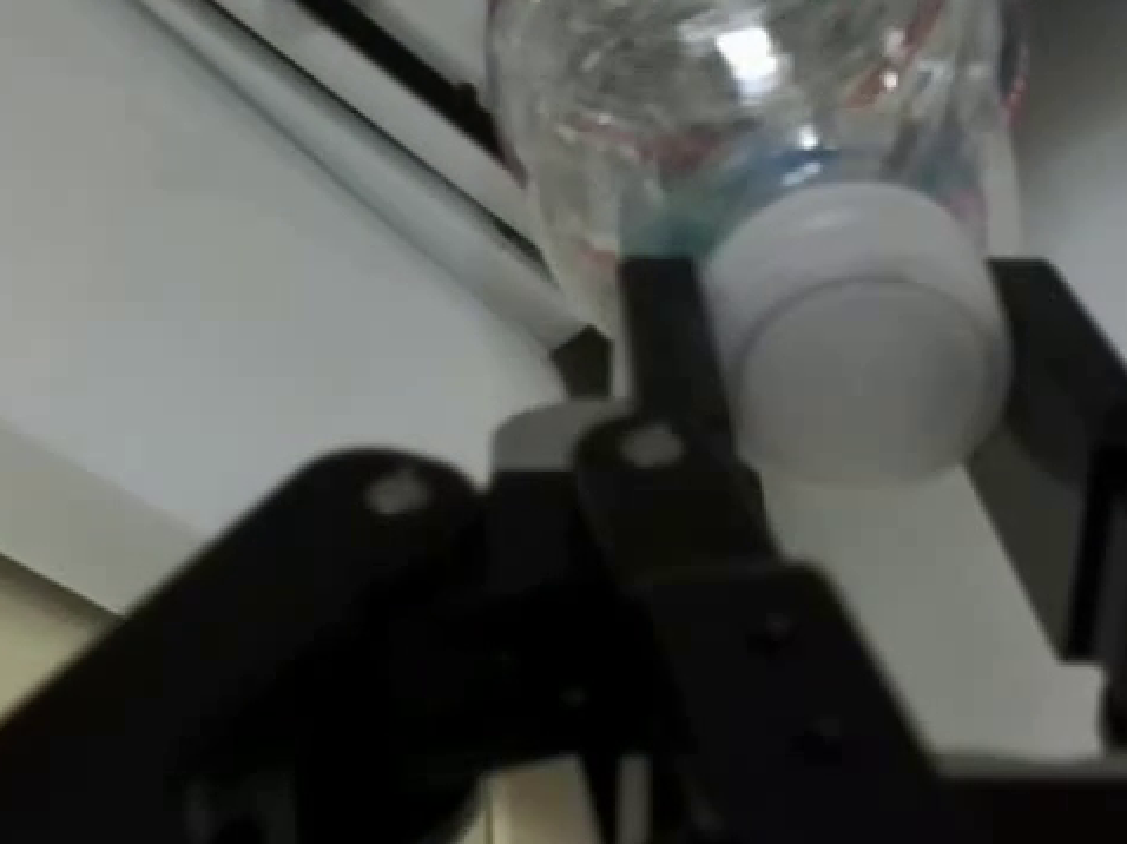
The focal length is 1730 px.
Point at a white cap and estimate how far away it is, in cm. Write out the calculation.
Pixel: (842, 279)
Edge pixels: (825, 185), (894, 479)
Size in pixels = √((894 - 825)² + (479 - 185)²) = 302 px
Actual size ≈ 2.7 cm
Depth = focal length × actual size / size in pixels = 1730 × 2.7 / 302 = 15.5 cm
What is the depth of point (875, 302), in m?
0.152
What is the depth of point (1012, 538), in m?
0.155
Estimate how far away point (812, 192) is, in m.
0.160
